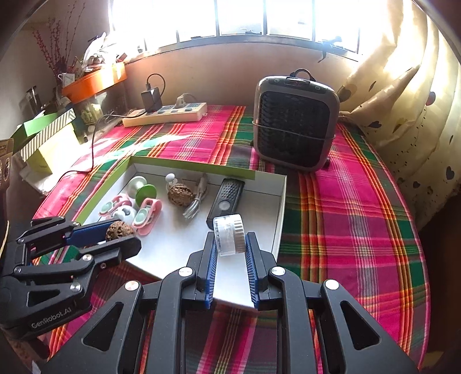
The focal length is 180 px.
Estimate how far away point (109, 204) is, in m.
0.197
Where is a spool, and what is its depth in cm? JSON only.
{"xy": [229, 233], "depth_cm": 10.7}
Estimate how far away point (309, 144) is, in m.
0.212
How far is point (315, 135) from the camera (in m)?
0.201
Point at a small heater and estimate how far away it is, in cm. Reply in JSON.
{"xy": [296, 112], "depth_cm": 19.5}
